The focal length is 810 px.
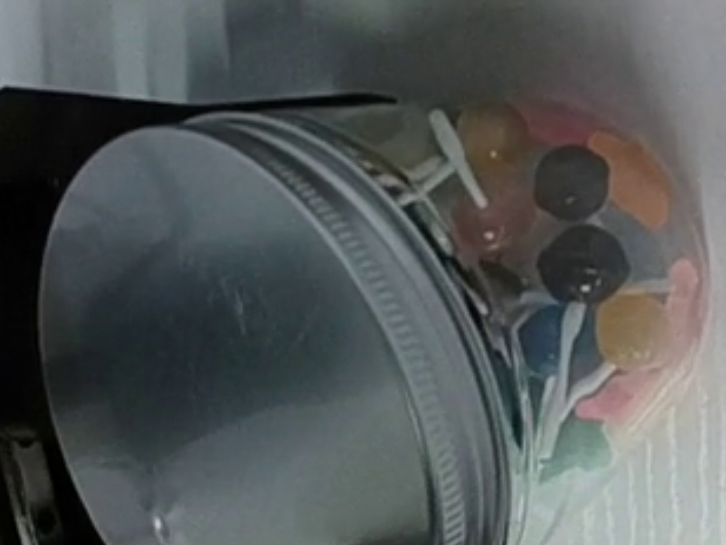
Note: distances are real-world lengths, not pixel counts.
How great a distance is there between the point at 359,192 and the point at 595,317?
70 millimetres

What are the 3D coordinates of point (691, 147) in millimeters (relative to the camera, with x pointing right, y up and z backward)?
(67, 25, -153)

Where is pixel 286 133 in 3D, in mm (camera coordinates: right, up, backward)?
(-9, 17, -98)

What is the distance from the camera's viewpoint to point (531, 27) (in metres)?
0.170

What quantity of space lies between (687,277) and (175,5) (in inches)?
6.86

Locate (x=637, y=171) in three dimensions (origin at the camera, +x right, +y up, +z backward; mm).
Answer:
(55, 20, -156)

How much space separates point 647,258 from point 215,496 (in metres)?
0.092

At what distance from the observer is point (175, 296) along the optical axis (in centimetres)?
10.5

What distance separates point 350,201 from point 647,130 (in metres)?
0.093

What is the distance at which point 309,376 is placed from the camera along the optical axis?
0.300 ft

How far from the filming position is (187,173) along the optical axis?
9.9 centimetres

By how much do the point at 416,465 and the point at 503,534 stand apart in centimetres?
1.8

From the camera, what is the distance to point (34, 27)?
0.299m

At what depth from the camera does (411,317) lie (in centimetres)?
8.5

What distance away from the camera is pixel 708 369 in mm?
160

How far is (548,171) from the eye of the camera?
0.504ft

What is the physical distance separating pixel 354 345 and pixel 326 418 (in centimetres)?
1.1

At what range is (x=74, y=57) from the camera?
28.2cm
